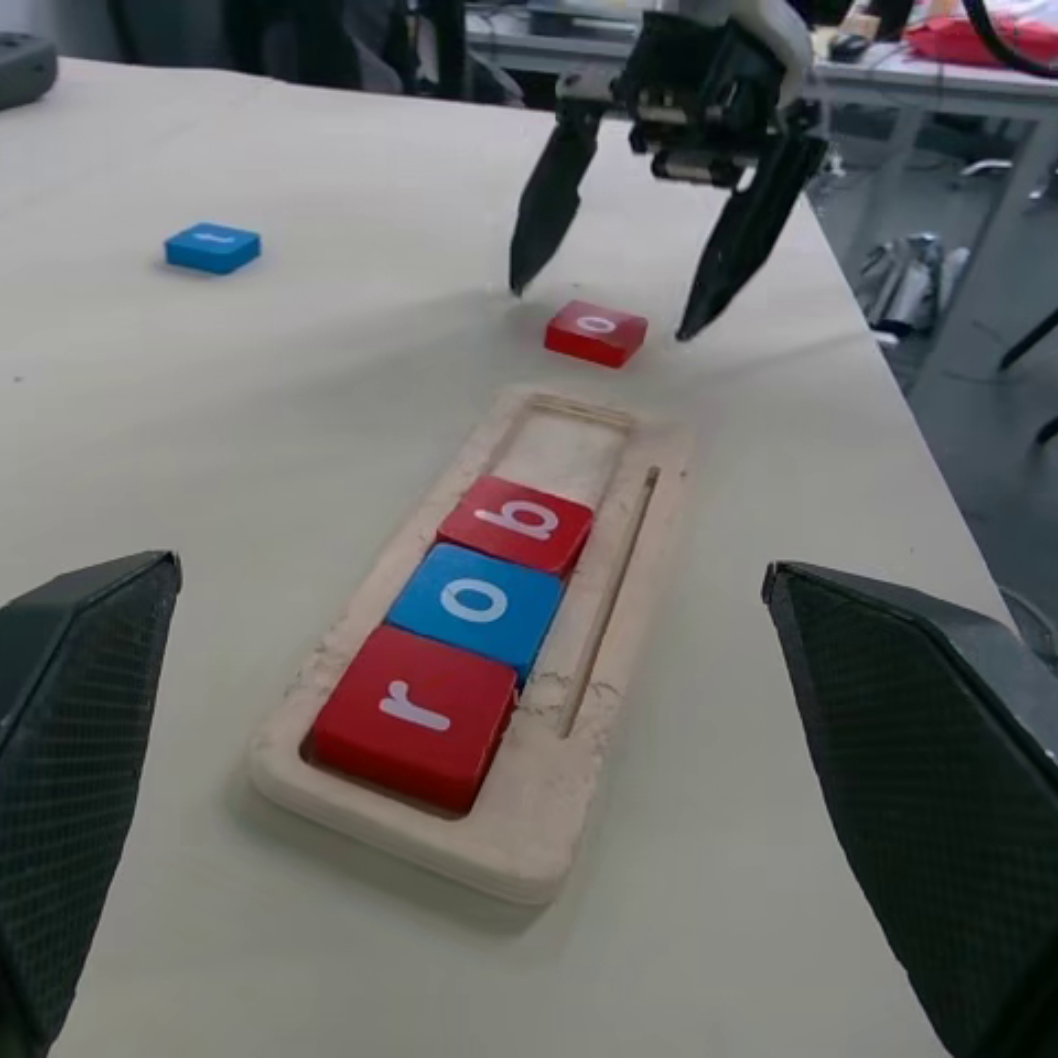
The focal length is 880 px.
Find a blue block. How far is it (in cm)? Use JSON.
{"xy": [470, 600], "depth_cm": 20.2}
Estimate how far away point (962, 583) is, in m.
0.241
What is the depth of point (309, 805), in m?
0.163
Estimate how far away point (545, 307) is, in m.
0.382
